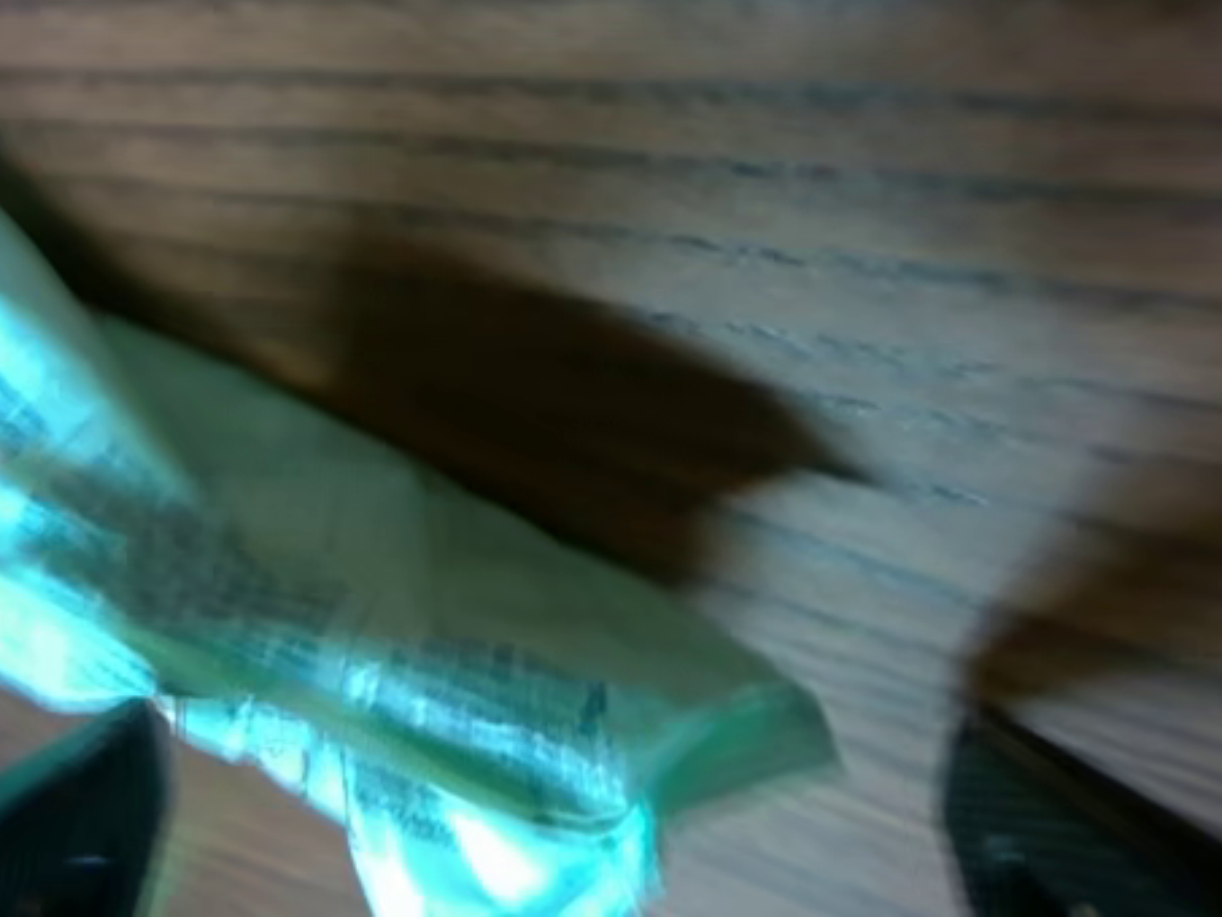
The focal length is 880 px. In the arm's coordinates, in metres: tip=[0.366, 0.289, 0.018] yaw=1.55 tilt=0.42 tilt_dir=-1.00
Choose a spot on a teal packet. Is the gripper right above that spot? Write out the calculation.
Teal packet: at (160, 540)
Spot straight below the gripper: (548, 748)
Error right in the picture ≈ -0.040 m
Error up in the picture ≈ 0.020 m
Picture right, in the arm's axes = (cos(yaw), sin(yaw)) = (cos(1.55), sin(1.55)) = (0.021, 1.000)
Picture up, in the arm's axes = (-sin(yaw), cos(yaw)) = (-1.000, 0.021)
Move = error right × picture right + error up × picture up = -0.040 × (0.021, 1.000) + 0.020 × (-1.000, 0.021) = (-0.021, -0.040) m
New position = tip + move = (0.366, 0.289) + (-0.021, -0.040) = (0.345, 0.249) m
Distance to move = √((-0.021)² + (-0.040)²) = 0.045 m
Lined up (within 0.02 m)? 0.045 ≥ 0.02, so no
